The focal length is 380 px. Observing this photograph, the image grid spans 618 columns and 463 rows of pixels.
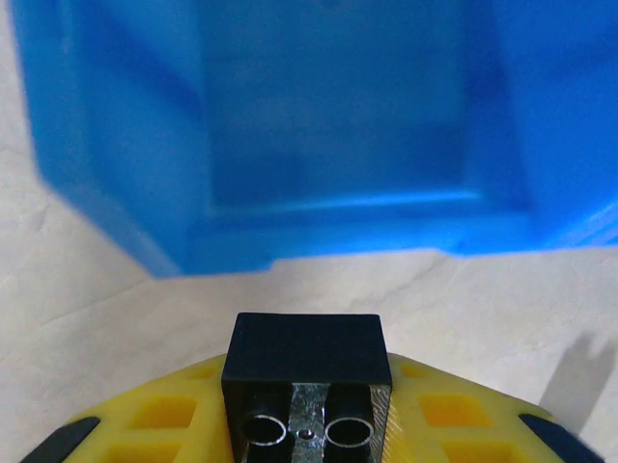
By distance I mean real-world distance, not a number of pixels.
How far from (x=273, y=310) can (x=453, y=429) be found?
5.62 inches

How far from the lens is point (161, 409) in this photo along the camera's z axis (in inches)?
2.77

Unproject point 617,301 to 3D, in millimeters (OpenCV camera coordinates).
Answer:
(175, 38, 209)

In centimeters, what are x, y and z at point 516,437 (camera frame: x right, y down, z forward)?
(3.2, 3.1, 5.6)

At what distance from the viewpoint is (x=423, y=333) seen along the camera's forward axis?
20.3 cm

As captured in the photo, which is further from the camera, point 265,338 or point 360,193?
point 360,193

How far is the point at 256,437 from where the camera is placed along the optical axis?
0.233ft

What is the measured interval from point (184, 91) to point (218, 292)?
0.096 meters

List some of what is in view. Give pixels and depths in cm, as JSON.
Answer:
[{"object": "black lego", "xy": [301, 355], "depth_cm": 7.4}]

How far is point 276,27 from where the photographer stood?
0.568ft

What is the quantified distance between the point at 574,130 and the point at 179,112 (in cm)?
13.6

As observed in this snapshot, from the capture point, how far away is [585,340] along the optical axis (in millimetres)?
211

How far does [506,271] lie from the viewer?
202 mm

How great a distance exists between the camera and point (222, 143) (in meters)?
0.179

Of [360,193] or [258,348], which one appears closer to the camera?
[258,348]

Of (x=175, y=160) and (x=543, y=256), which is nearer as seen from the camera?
(x=175, y=160)

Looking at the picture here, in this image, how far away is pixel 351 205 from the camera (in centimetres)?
18.4

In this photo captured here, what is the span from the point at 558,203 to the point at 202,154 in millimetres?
142
